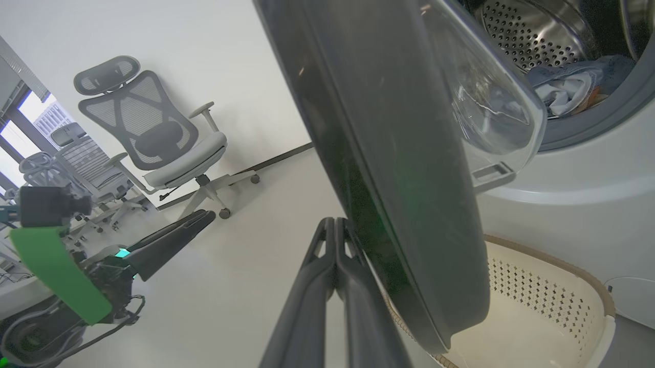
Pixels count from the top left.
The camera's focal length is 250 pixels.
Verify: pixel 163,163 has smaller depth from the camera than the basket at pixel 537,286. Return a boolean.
false
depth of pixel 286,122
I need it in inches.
The photo places pixel 286,122 at a depth of 64.3 in.
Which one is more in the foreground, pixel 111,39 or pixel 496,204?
In the depth comparison of pixel 111,39 and pixel 496,204, the closer one is pixel 496,204.
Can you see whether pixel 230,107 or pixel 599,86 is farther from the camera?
Of the two, pixel 230,107 and pixel 599,86, the farther is pixel 230,107.
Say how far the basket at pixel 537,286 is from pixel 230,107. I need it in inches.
The real-world distance between the basket at pixel 537,286 and pixel 230,107 is approximately 66.1 in.
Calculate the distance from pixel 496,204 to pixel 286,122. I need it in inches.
As the crow flies, pixel 496,204 to pixel 286,122 is 55.5 in.
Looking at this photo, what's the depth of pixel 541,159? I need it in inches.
From where the picture was taken, pixel 541,159 is about 12.7 in away.
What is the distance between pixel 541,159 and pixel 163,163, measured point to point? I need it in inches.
Pixel 541,159 and pixel 163,163 sit about 71.6 in from each other.
